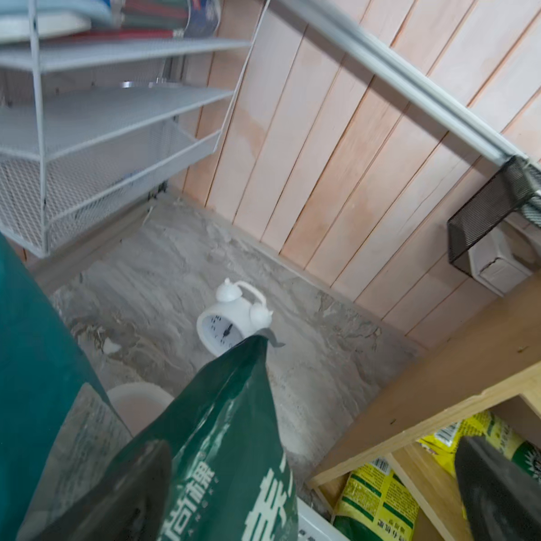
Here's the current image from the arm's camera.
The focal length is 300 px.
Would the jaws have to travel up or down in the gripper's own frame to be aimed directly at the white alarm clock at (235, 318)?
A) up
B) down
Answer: B
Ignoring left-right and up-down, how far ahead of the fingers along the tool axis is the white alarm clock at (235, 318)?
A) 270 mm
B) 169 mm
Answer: A
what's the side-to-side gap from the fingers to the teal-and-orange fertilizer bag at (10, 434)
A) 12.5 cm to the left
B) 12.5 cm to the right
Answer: A
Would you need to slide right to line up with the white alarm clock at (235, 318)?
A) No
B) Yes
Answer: A
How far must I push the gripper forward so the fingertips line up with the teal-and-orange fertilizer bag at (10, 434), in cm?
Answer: 2.1 cm
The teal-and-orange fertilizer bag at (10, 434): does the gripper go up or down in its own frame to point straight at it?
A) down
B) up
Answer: A
